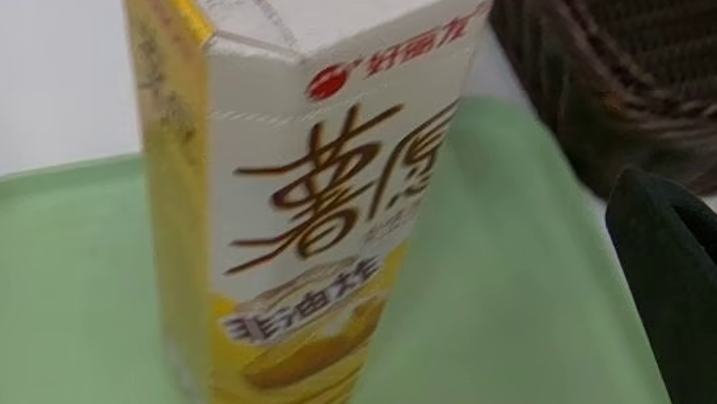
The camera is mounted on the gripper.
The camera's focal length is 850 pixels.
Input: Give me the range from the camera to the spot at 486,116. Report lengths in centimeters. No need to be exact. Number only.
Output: 40
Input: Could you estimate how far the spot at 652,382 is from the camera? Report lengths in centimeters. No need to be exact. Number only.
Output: 35
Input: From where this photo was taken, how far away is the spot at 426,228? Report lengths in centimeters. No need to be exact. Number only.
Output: 37
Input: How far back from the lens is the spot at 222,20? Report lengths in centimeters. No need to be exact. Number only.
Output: 13
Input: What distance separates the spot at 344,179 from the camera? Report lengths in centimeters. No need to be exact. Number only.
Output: 17
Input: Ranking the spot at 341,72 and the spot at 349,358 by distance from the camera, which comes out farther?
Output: spot at 349,358
